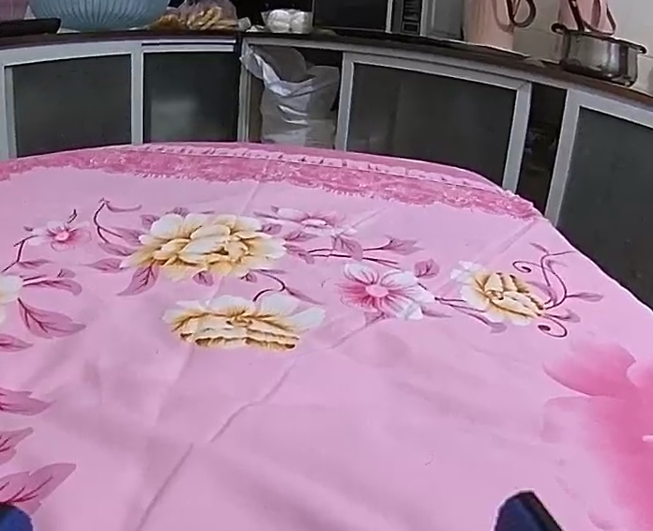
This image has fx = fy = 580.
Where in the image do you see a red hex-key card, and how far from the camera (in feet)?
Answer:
Not in view
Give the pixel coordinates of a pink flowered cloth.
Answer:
<248, 383>
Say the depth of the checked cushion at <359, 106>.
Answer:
Can't see any checked cushion
